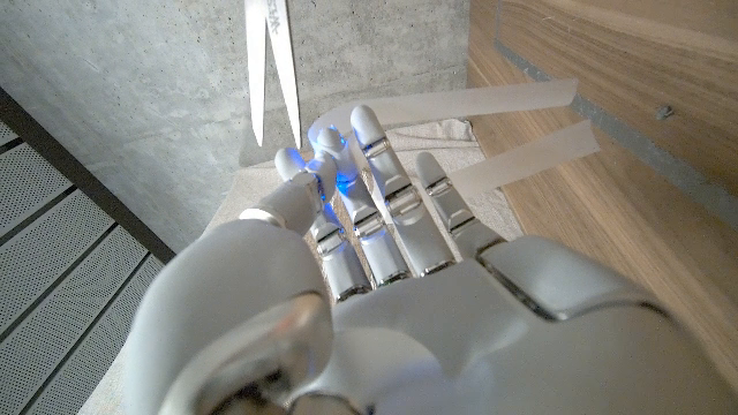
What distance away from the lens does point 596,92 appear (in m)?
0.279

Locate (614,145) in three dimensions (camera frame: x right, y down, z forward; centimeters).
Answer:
(25.8, -6.4, 26.4)

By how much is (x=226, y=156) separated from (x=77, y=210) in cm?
65.0

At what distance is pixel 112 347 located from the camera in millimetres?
1084

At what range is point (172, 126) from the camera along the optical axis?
0.940m

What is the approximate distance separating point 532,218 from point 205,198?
48.25 inches

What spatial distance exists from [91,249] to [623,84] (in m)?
1.621

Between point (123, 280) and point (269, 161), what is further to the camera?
point (123, 280)

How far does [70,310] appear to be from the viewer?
0.978 meters

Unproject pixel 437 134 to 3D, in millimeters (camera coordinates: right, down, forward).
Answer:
(242, -237, 836)

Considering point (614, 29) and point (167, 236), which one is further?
point (167, 236)

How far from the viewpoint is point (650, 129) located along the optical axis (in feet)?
0.729

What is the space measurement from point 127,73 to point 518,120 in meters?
1.137

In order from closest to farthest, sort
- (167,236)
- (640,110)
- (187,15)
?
(640,110), (187,15), (167,236)

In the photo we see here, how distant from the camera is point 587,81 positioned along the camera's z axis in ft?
0.950

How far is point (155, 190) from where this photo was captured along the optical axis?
1133 millimetres

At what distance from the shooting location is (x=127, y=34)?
758 mm
